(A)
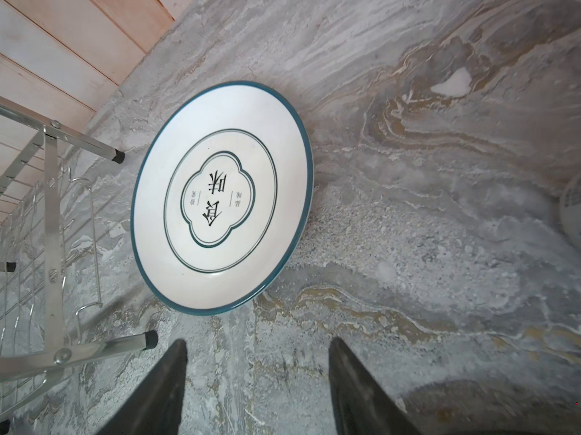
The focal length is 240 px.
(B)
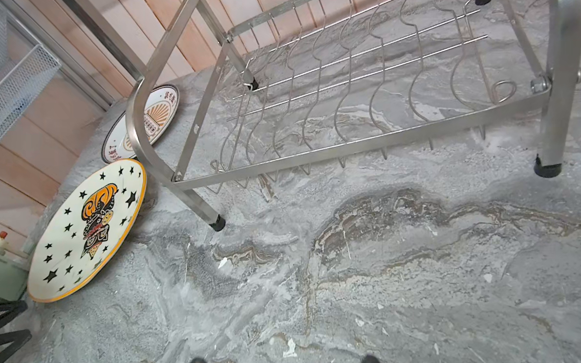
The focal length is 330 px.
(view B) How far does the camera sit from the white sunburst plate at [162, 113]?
597 mm.
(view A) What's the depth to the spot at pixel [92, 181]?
324 mm.
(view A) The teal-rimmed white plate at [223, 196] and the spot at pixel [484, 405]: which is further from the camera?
The teal-rimmed white plate at [223, 196].
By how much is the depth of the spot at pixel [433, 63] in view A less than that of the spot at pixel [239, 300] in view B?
123 mm.
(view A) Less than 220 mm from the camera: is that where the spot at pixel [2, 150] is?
Nope.
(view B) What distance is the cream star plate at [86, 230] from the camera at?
490 mm.
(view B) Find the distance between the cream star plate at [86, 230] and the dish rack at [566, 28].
572 mm.
